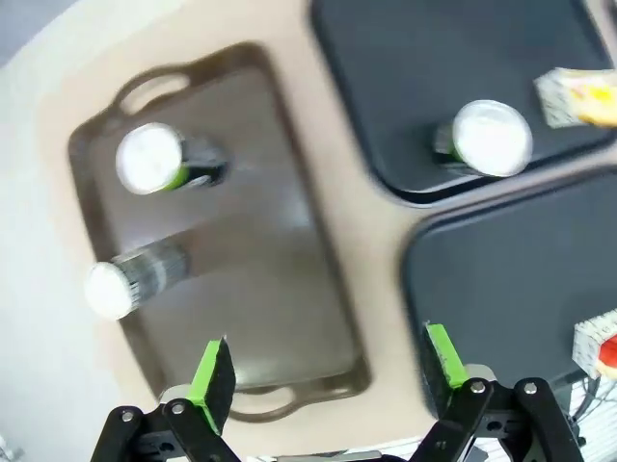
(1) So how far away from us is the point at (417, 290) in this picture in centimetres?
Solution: 35.3
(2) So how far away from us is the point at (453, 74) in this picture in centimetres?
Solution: 30.9
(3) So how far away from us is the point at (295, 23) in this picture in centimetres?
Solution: 32.1
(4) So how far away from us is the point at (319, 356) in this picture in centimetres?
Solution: 37.8
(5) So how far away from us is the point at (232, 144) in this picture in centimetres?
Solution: 35.0
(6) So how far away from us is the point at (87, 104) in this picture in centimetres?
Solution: 36.8
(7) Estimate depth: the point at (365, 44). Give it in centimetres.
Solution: 31.6
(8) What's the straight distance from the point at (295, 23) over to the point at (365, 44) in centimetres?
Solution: 7.8
